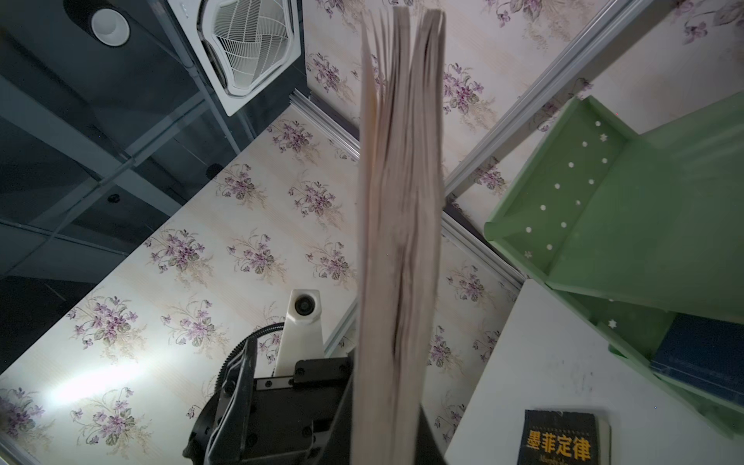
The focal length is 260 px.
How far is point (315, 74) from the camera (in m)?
0.833
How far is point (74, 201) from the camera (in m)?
1.981
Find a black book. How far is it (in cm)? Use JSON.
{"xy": [564, 438], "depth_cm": 42.6}
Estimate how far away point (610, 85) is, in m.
0.404
